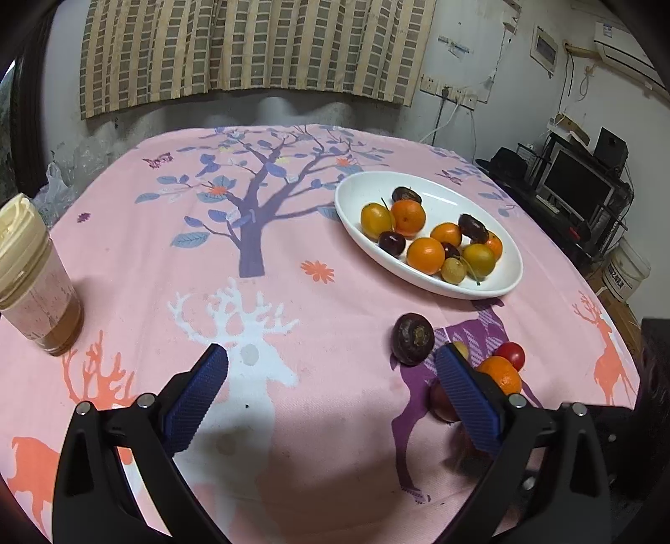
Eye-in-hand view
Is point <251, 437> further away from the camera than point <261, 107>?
No.

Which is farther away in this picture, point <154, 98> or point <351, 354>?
point <154, 98>

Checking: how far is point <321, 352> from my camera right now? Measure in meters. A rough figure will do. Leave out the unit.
0.18

